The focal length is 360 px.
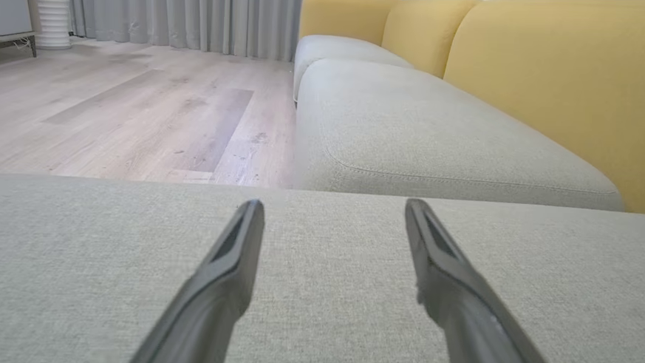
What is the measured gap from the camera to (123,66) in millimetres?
2388

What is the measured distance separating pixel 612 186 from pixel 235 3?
330.5cm

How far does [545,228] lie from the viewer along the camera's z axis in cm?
33.6

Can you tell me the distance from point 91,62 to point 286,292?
9.082 feet

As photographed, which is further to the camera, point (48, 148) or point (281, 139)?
point (281, 139)

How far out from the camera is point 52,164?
1089mm

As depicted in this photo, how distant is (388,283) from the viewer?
23.2 cm

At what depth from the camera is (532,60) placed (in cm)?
95.1

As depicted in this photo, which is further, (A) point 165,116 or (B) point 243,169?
(A) point 165,116

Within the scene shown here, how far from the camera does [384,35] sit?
247.9 cm

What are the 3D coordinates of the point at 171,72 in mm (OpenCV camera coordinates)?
(-989, -711, 2374)

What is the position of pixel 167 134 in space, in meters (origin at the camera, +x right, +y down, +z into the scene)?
(-0.606, -0.186, 1.423)

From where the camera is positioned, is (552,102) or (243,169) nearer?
(552,102)

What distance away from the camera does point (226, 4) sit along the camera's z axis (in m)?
3.21

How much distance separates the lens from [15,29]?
210.4cm

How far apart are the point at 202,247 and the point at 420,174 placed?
37.0 cm

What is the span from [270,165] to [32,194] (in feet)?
3.22

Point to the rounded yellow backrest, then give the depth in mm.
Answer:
[636, 93], 638 mm

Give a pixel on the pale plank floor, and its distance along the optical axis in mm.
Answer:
(80, 108), 1558 mm
